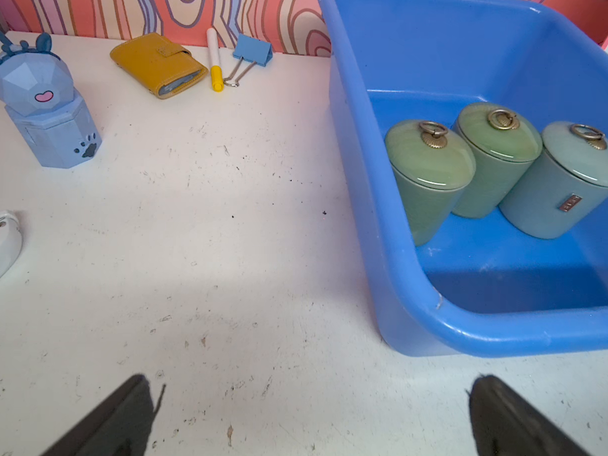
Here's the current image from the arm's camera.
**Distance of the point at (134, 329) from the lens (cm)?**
It's 26 cm away.

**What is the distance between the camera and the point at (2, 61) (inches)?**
About 11 in from the camera.

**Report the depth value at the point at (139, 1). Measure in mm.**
Roughly 467 mm from the viewpoint.

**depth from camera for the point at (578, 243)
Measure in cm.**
Roughly 36 cm.

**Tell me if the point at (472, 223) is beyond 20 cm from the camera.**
Yes.

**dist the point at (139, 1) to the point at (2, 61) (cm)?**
27 cm or so.

